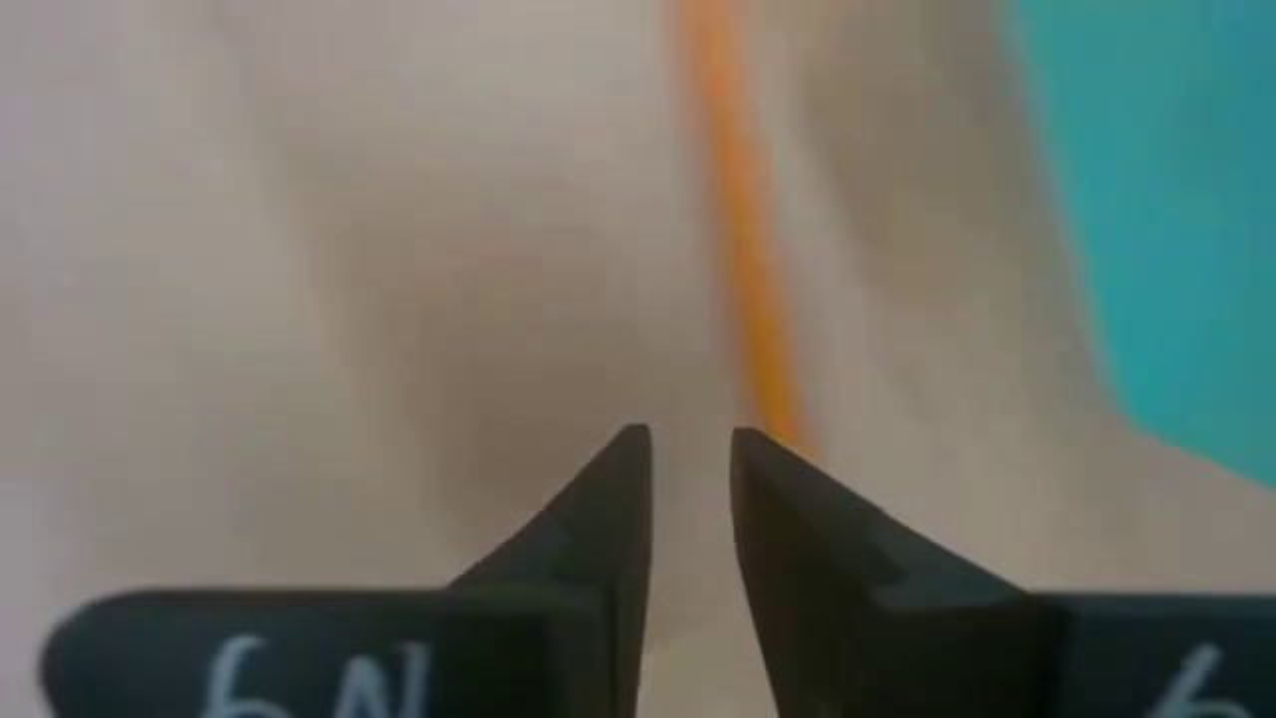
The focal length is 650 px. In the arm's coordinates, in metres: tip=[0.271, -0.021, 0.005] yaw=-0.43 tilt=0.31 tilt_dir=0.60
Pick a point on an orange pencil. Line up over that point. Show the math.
Orange pencil: at (742, 260)
Where the gripper would land: (676, 440)
Gap right in the image ~ 0.013 m
Gap up in the image ~ 0.036 m
Image right, in the arm's axes = (cos(yaw), sin(yaw)) = (cos(-0.43), sin(-0.43)) = (0.909, -0.417)
Image up, in the arm's axes = (-sin(yaw), cos(yaw)) = (0.417, 0.909)
Move = gap right * image right + gap up * image up = 0.013 * (0.909, -0.417) + 0.036 * (0.417, 0.909) = (0.027, 0.027) m
Target = tip + move = (0.271, -0.021) + (0.027, 0.027) = (0.298, 0.006) m
Distance to move = sqrt(0.027**2 + 0.027**2) = 0.038 m
Lined up to begin with (within 0.02 m)? 0.038 >= 0.02, so no
